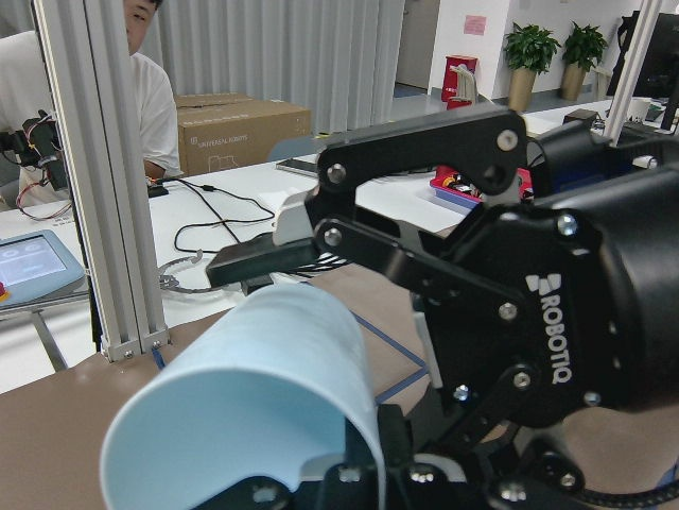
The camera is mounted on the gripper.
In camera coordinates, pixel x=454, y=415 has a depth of 17.1 centimetres.
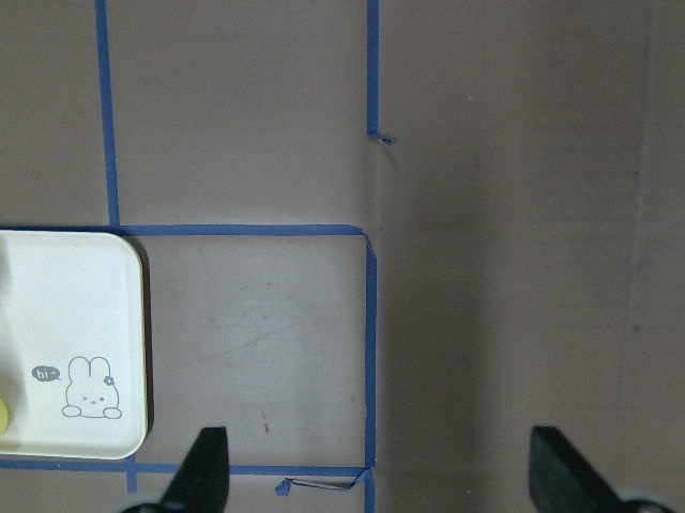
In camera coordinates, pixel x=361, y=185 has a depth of 45.1 centimetres.
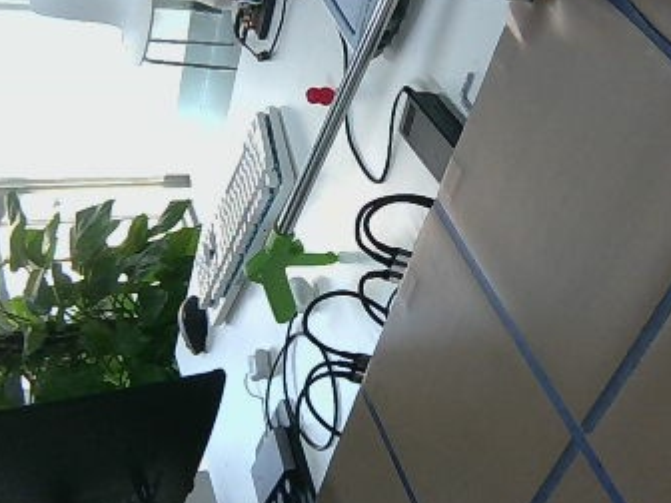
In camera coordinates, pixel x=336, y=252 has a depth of 113.5 centimetres.
